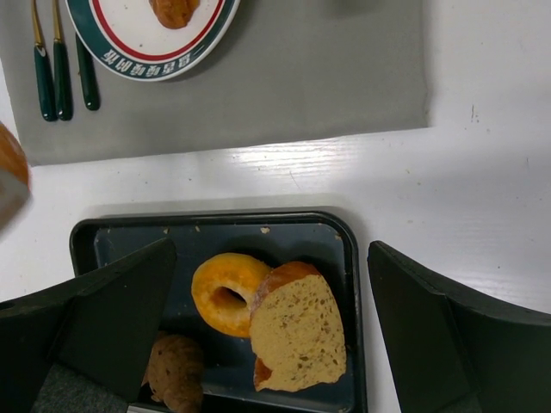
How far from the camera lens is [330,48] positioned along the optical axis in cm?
28.2

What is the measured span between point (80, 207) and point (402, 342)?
427 millimetres

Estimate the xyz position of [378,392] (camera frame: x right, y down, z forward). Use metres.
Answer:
(0.095, 0.189, 0.335)

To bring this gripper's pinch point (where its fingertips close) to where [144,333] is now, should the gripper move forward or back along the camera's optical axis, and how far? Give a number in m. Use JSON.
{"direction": "back", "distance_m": 0.031}

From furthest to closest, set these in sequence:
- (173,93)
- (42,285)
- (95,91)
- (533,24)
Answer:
1. (42,285)
2. (95,91)
3. (173,93)
4. (533,24)

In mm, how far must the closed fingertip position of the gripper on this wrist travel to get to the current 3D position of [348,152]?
177

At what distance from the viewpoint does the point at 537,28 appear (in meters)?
0.242

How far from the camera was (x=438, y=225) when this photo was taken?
0.946 ft

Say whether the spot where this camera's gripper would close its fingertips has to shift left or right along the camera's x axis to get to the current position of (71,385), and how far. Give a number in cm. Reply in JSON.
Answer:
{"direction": "left", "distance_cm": 4.4}

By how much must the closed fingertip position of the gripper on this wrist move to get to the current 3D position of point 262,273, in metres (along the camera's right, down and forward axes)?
(-0.014, 0.046, 0.168)

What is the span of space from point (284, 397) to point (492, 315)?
36.0 cm

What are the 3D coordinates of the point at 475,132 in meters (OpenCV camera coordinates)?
(0.153, -0.057, 0.266)

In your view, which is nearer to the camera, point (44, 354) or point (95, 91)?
point (44, 354)

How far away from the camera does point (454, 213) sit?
282 mm

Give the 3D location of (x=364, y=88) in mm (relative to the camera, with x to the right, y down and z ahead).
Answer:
(67, -95, 277)

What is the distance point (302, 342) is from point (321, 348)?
21 mm

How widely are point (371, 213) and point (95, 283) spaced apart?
9.82 inches

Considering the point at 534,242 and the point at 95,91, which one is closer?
the point at 534,242

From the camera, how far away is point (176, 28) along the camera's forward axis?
31.9 centimetres

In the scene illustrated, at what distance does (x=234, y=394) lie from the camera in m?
0.391

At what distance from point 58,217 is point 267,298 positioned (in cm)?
31.9

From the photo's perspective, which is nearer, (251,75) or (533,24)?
(533,24)

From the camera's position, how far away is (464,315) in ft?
0.227

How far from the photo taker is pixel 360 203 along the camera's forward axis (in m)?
0.306

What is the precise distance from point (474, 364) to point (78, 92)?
43.9 centimetres

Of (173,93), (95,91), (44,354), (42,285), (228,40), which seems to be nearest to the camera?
(44,354)

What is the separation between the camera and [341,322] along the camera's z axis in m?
0.310
